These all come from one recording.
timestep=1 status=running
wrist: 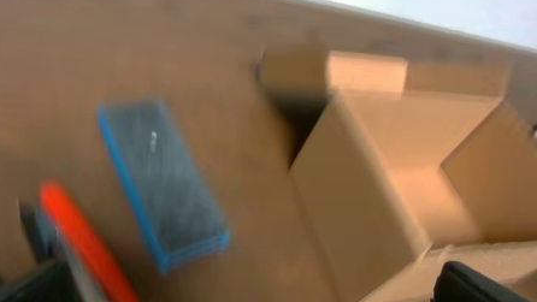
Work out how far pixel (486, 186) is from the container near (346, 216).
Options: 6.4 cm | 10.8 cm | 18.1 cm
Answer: 18.1 cm
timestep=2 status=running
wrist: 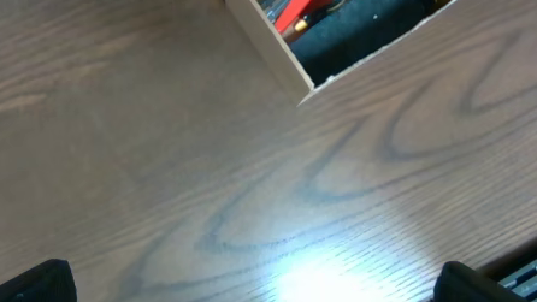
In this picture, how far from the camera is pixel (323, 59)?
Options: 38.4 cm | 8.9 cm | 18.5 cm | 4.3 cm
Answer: 38.4 cm
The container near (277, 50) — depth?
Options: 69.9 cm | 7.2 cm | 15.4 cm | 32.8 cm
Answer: 32.8 cm
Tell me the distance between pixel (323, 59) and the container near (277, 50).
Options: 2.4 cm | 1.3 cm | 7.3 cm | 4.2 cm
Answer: 7.3 cm
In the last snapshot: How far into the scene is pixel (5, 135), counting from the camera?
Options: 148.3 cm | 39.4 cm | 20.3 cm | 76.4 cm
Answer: 39.4 cm
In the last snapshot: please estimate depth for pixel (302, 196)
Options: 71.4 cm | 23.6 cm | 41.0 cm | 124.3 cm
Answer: 41.0 cm
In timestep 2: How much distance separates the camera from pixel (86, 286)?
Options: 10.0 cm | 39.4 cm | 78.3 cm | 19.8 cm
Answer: 39.4 cm
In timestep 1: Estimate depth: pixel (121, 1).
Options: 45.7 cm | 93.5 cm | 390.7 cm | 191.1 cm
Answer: 45.7 cm
